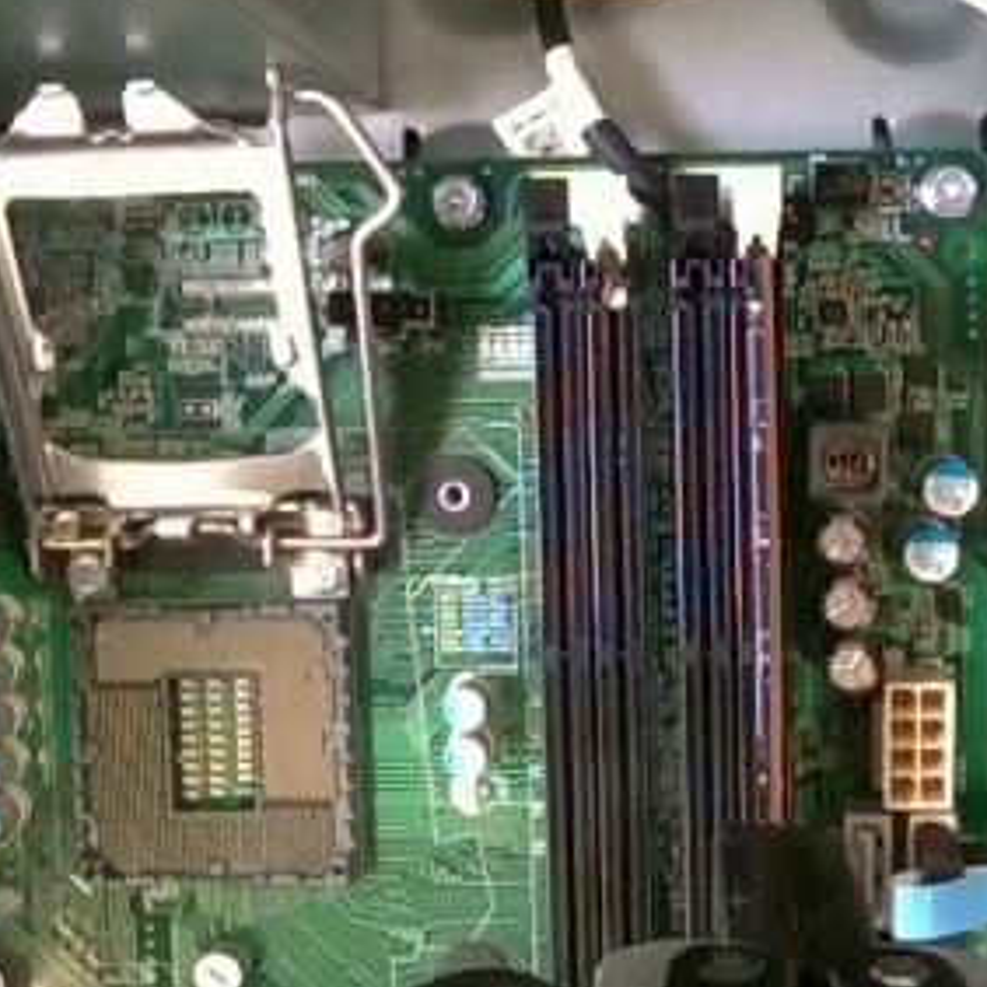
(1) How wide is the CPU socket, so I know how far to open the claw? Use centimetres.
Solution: 4.1cm.
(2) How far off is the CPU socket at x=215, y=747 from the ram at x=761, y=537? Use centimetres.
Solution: 9.0cm.
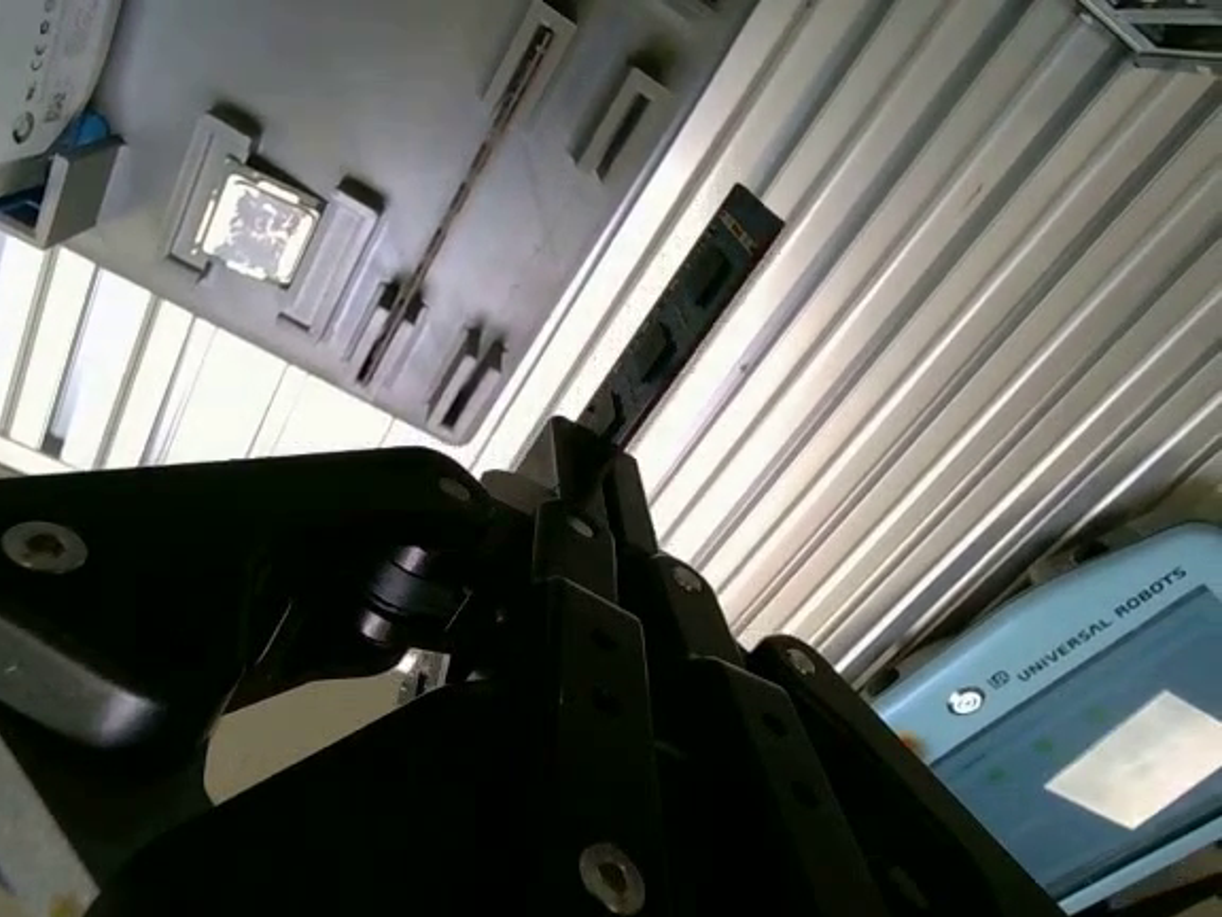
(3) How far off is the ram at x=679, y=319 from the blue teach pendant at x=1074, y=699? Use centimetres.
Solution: 35.2cm.
